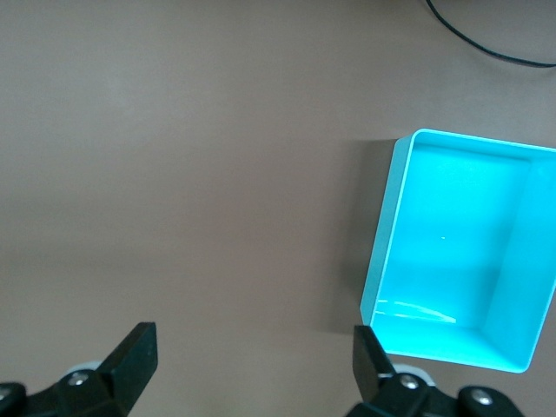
The forward offset of the blue box located at (383, 234) from the gripper's fingertips along the approach axis is 33.4 cm.
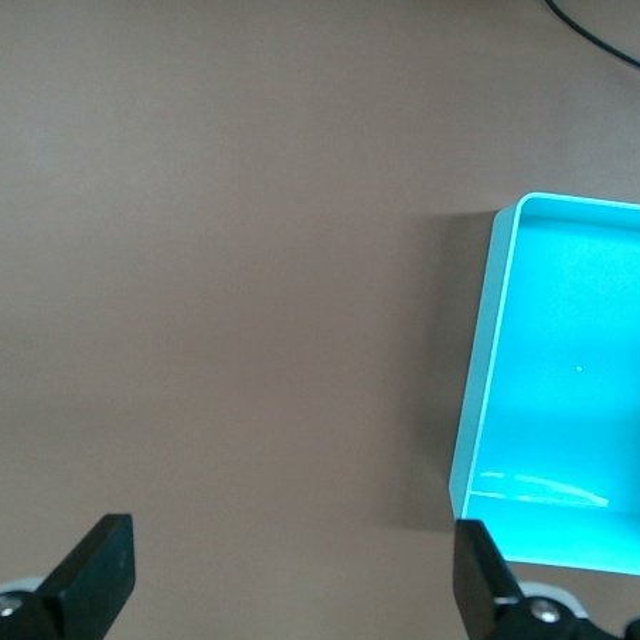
The forward offset of the blue box located at (480, 414) from the gripper's fingertips along the approach axis is 29.6 cm.
